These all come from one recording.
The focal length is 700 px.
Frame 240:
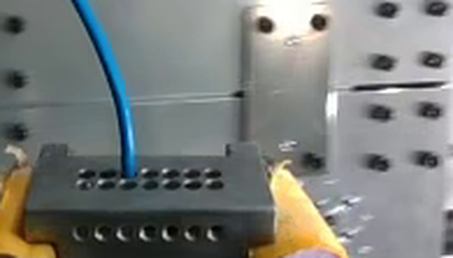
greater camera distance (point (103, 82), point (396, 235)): Point (396, 235).
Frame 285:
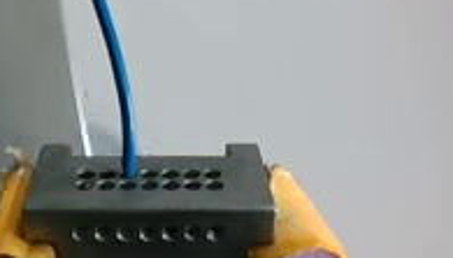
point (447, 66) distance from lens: 18 inches.
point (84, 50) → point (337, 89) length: 6 inches.
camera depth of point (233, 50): 16 inches.
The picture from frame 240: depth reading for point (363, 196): 17 inches.
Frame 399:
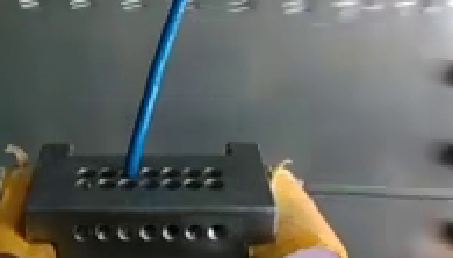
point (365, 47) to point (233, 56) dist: 2 inches.
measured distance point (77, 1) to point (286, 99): 3 inches.
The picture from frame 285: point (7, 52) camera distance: 13 inches.
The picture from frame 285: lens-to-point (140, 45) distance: 15 inches.
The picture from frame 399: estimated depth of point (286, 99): 11 inches.
